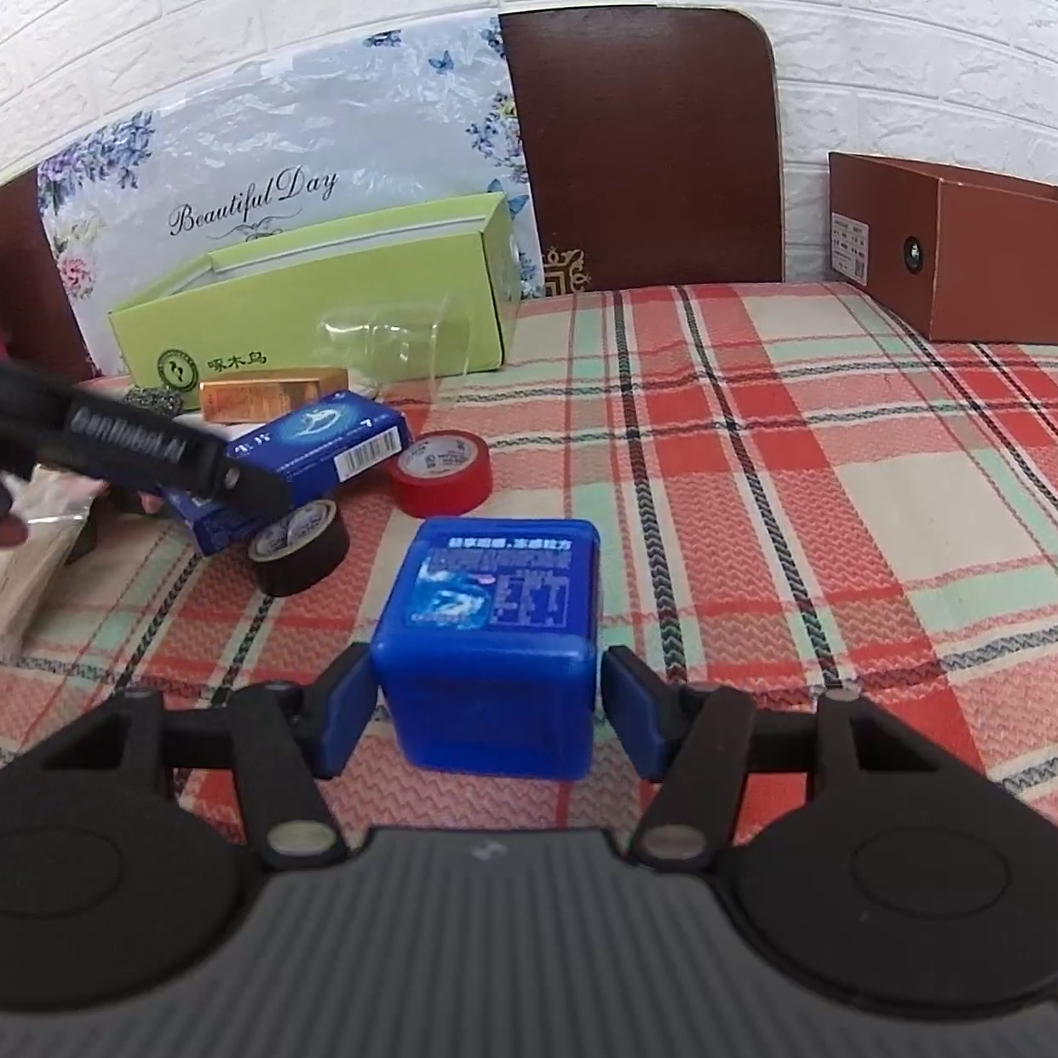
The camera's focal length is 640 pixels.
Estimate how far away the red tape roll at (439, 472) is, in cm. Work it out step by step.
Real size ≈ 4.6 cm
Edges: (388, 482), (491, 467)
Size in pixels = sqrt((491 - 388)^2 + (482 - 467)^2) = 104 px
Distance = focal length * real size / size in pixels = 640 * 4.6 / 104 = 28.3 cm
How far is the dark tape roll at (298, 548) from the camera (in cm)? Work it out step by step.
Real size ≈ 4.3 cm
Edges: (255, 578), (344, 523)
Size in pixels = sqrt((344 - 255)^2 + (578 - 523)^2) = 105 px
Distance = focal length * real size / size in pixels = 640 * 4.3 / 105 = 26.2 cm
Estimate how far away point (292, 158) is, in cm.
46.2
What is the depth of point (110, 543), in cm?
30.2
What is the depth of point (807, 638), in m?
0.188
